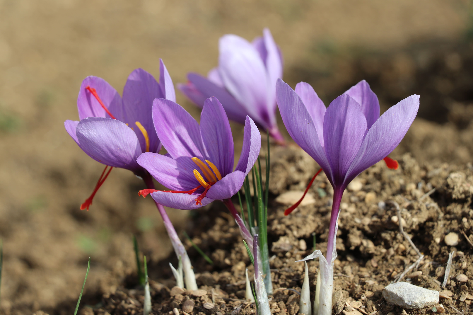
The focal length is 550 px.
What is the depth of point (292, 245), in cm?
25.2
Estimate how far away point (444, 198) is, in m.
0.26
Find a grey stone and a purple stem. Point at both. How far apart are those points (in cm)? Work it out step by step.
Grey stone: pixel (410, 295), depth: about 20.4 cm
Purple stem: pixel (333, 222), depth: about 19.8 cm
Offset across the image: about 4.1 cm
Depth offset = 20.4 - 19.8 = 0.6 cm
Total distance = sqrt(offset across the image^2 + depth offset^2) = sqrt(4.1^2 + 0.6^2) = 4.1 cm
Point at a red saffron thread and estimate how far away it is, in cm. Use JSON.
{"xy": [303, 195], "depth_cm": 19.5}
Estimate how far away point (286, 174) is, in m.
0.29
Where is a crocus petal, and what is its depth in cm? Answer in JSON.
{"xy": [300, 124], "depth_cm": 18.7}
